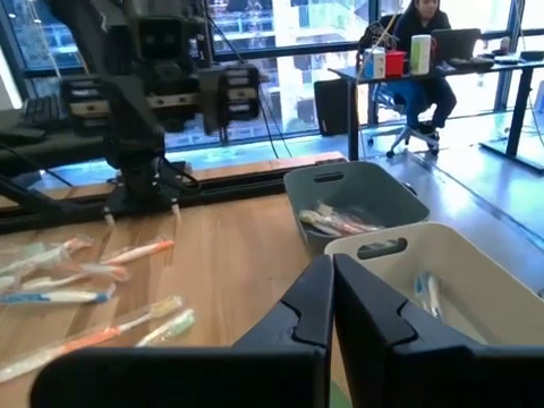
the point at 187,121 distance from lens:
0.386 m.
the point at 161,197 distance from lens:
0.630 m.
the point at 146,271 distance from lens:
0.487 m.
